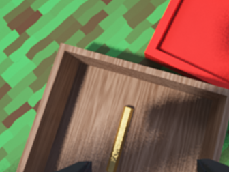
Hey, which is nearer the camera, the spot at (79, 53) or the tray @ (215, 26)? Going with the spot at (79, 53).
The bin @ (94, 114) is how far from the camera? Depth: 27.3cm.
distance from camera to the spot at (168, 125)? It's about 26.3cm away.
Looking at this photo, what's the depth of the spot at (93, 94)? I'd say 27.5cm.
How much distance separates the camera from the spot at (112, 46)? 28.1cm.
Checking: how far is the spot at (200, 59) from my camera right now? Looks like 26.6cm.
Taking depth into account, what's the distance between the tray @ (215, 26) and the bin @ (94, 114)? About 14.6cm apart.
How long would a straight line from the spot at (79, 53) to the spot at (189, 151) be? Approximately 13.2cm.
